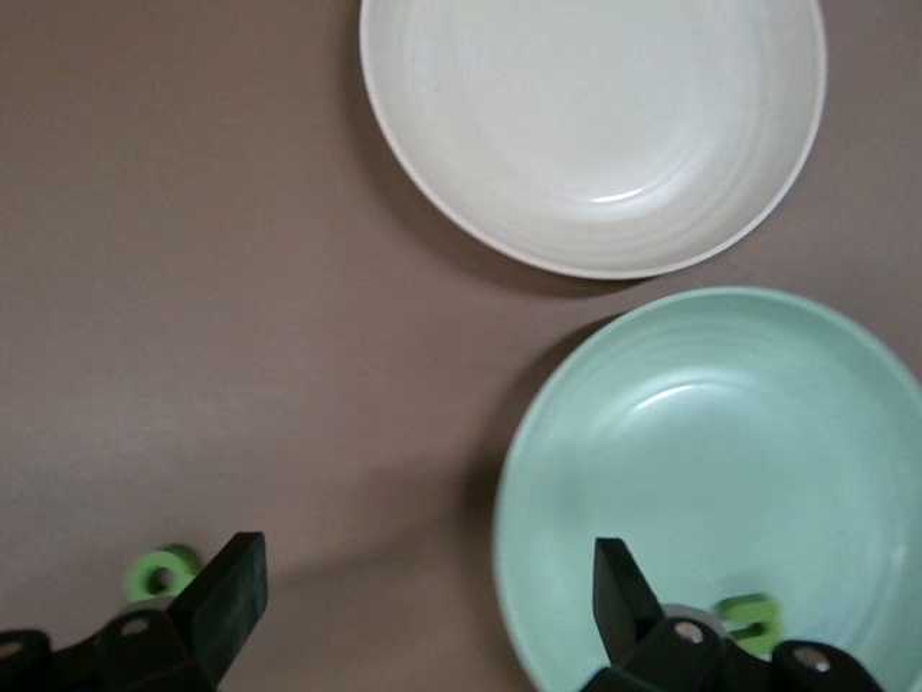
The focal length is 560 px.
Is the loose green letter near x=160, y=574 sitting left or right of the fingertips? Reply in plain English. -> Left, judging by the image.
How much more forward travel do the fingers need to be level with the loose green letter near x=160, y=574? Reply in plain English. -> Approximately 55 mm.
In the tool frame, what's the up-or-down component of the offset to the loose green letter near x=160, y=574 from the tool axis? Reply in plain English. -> Move 32 mm down.
